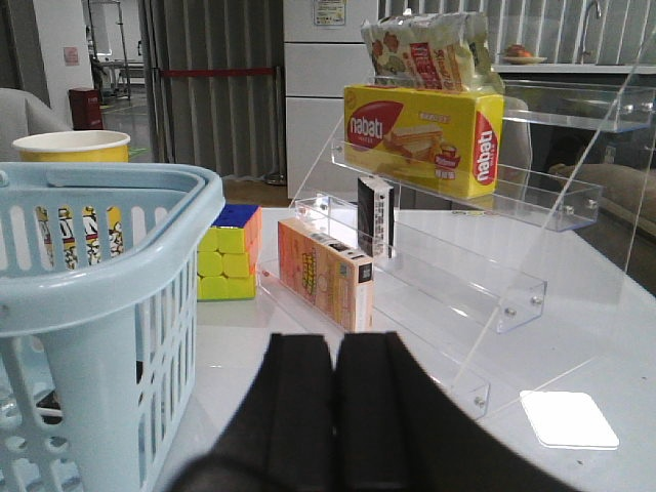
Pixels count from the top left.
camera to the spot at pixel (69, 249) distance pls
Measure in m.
0.414 m
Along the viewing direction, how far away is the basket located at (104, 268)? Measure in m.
0.215 m
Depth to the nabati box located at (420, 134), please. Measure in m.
0.492 m
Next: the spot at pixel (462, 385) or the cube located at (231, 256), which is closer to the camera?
The spot at pixel (462, 385)
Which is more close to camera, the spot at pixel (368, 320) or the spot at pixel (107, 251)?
The spot at pixel (107, 251)
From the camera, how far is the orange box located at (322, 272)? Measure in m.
0.521 m
